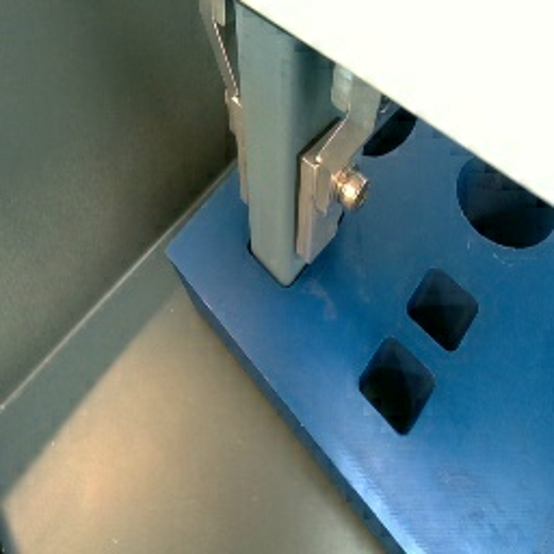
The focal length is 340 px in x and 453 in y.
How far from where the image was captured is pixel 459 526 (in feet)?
0.356

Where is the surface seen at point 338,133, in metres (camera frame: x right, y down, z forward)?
(0.021, -0.034, 0.106)

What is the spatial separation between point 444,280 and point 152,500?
162 millimetres

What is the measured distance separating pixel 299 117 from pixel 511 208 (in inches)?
5.50

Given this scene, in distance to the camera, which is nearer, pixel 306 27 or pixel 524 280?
pixel 306 27

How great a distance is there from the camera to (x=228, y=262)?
0.500 feet

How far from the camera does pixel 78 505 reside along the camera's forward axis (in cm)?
17.4

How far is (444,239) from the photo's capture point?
0.149 m

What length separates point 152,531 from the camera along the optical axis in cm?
16.6

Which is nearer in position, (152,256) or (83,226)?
(83,226)

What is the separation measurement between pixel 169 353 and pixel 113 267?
5.9 centimetres

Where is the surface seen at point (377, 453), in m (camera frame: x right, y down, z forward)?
(0.038, 0.047, 0.119)

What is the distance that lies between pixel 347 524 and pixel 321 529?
0.040 ft

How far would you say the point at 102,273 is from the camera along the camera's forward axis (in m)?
0.213

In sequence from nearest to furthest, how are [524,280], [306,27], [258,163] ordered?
[306,27]
[258,163]
[524,280]

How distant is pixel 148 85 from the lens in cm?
19.6

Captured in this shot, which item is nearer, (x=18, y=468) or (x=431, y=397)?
(x=431, y=397)

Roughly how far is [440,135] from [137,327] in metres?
0.190

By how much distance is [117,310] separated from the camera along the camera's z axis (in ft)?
0.700

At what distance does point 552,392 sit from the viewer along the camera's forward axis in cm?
12.2

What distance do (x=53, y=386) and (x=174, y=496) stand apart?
92mm

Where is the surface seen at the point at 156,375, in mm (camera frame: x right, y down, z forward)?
(-66, 43, 195)

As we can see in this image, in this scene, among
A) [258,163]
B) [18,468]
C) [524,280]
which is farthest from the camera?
[18,468]
